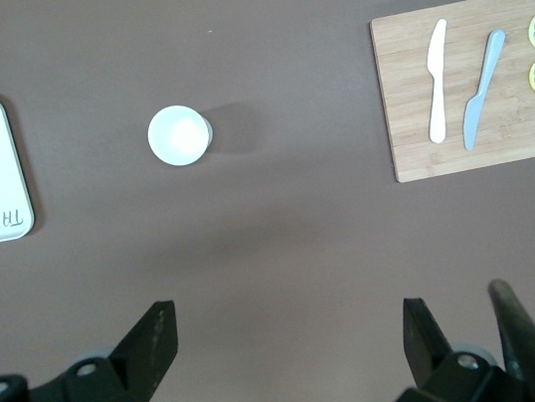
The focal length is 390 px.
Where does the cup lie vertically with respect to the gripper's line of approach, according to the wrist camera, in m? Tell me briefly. Around 0.060 metres up, I think.
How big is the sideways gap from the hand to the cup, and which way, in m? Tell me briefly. 0.169 metres left, roughly.
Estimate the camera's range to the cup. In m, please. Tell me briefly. Roughly 0.524 metres.
